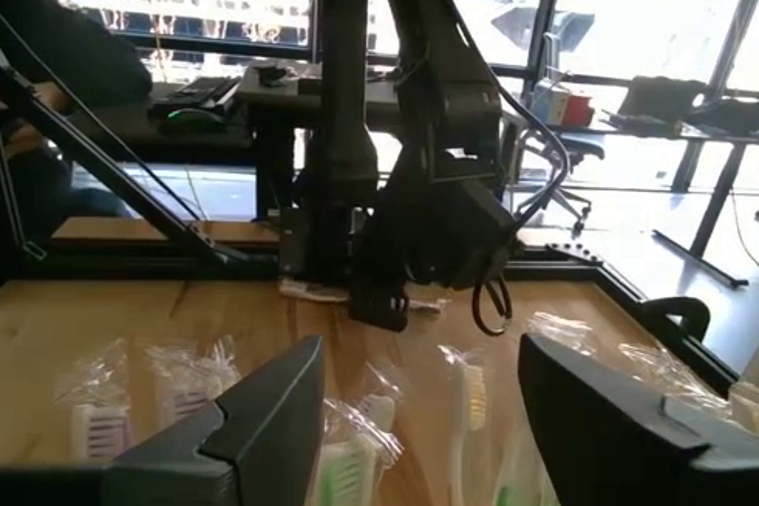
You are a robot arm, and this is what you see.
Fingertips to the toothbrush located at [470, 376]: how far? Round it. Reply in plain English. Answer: I estimate 5 inches.
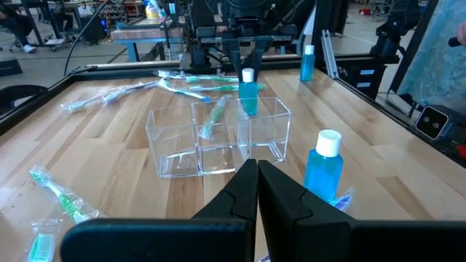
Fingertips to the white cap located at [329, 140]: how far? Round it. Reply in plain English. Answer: I estimate 6 inches.
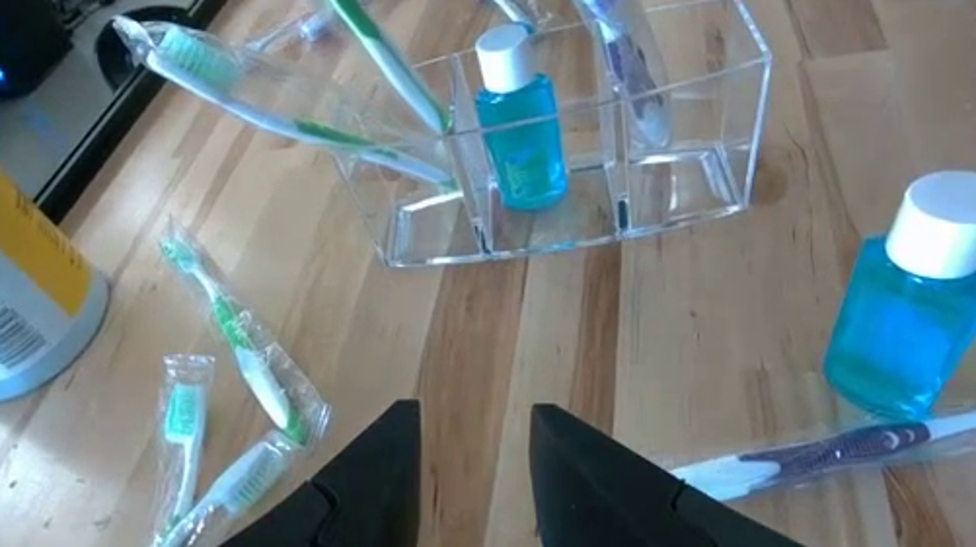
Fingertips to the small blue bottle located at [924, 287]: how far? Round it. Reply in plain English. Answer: I estimate 6 inches.
